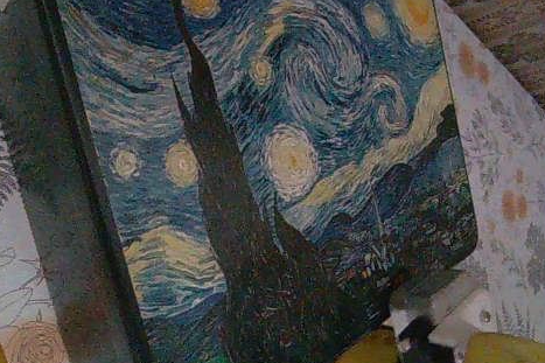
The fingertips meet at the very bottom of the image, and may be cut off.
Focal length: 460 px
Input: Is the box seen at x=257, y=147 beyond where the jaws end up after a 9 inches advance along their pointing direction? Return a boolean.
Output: False
